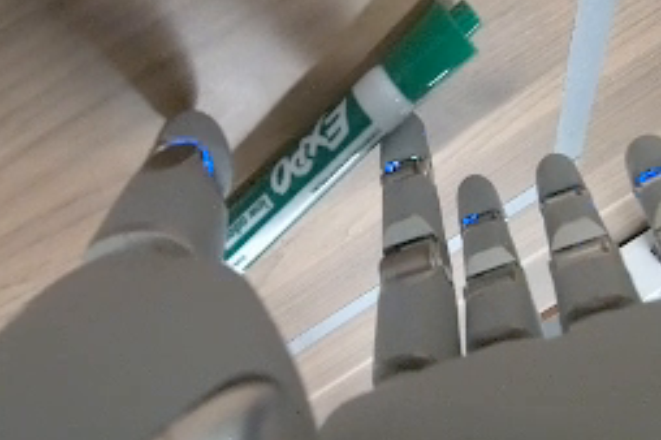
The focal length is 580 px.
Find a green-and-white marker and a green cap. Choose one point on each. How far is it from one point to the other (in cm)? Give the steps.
Green-and-white marker: at (287, 188), depth ≈ 17.3 cm
Green cap: at (438, 48), depth ≈ 16.1 cm
Gap across the image ≈ 5.6 cm
Depth gap = 17.3 − 16.1 = 1.2 cm
Straight-line distance = √(gap across the image² + depth gap²) = √(5.6² + 1.2²) = 5.7 cm
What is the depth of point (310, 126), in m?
0.177
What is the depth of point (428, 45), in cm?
16.1
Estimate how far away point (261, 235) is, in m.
0.174
